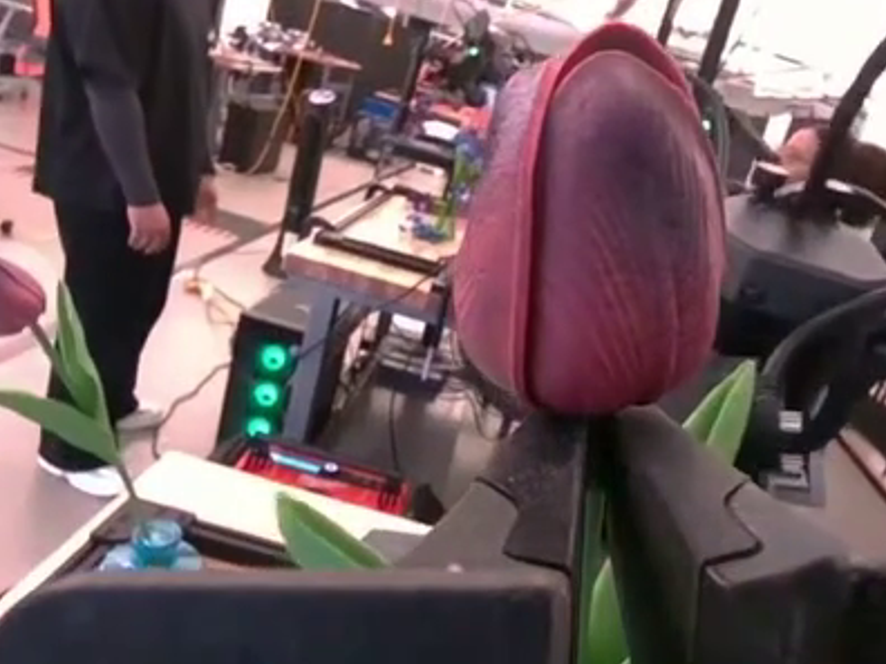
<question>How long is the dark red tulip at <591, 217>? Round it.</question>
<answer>roughly 2 inches</answer>
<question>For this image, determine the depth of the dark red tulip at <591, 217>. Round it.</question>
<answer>roughly 4 inches</answer>
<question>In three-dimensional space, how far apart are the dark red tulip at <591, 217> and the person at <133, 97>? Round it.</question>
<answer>roughly 70 inches</answer>
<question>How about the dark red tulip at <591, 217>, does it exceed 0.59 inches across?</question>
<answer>yes</answer>
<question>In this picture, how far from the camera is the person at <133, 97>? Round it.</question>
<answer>roughly 62 inches</answer>
